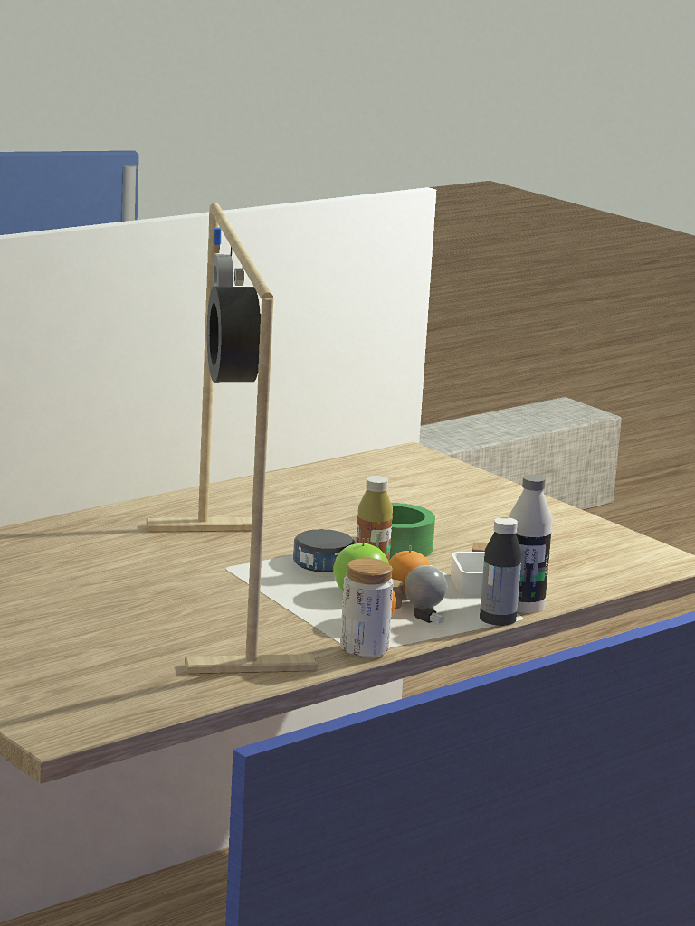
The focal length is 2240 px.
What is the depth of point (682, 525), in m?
5.26
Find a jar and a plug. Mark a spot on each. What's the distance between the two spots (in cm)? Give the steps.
Jar: at (366, 608), depth ≈ 276.4 cm
Plug: at (427, 615), depth ≈ 291.0 cm
Difference in the image plane ≈ 8.2 cm
Depth difference = 291.0 − 276.4 = 14.6 cm
Total distance = √(difference in the image plane² + depth difference²) = √(8.2² + 14.6²) = 16.7 cm
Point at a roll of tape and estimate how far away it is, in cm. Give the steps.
Pixel: (233, 334)
Edge pixels: (233, 287), (233, 382)
Size in the image = 382 − 287 = 95 px
Actual size ≈ 11.4 cm
Distance = focal length × actual size ÷ size in the image = 2240 × 11.4 ÷ 95 = 268.8 cm
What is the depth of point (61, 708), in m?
2.60
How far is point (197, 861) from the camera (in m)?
3.59
